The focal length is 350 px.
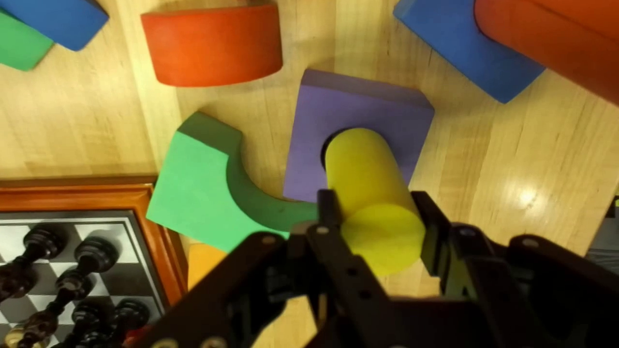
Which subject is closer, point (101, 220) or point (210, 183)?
point (210, 183)

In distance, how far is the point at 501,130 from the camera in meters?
0.238

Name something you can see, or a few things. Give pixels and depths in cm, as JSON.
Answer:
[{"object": "orange wedge", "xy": [204, 261], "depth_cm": 29.7}, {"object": "purple block", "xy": [358, 110], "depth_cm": 19.8}, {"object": "chessboard", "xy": [73, 196], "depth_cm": 27.4}, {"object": "red cylinder", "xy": [556, 43], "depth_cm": 10.7}, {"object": "arch", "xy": [193, 179], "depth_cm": 22.8}, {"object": "yellow cylinder", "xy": [372, 181], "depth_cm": 15.4}]

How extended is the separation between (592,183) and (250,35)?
25.4 centimetres

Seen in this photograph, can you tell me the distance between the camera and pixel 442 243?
132 millimetres

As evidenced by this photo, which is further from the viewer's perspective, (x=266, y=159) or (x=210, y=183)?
(x=266, y=159)

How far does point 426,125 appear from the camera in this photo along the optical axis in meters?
0.200

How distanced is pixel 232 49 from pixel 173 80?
0.039 metres

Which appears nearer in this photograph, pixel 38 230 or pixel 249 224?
pixel 249 224

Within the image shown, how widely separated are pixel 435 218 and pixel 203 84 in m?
0.139

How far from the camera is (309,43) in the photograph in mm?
219

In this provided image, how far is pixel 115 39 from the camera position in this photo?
226 millimetres

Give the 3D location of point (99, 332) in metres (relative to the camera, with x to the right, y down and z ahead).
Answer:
(-0.187, 0.141, 0.315)

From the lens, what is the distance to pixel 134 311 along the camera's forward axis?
0.315 m

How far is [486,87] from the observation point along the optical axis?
0.620 feet

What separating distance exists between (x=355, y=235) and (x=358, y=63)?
0.123m

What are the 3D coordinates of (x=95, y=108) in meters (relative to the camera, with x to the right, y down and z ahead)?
(-0.152, -0.047, 0.251)

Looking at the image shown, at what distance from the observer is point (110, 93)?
245 millimetres
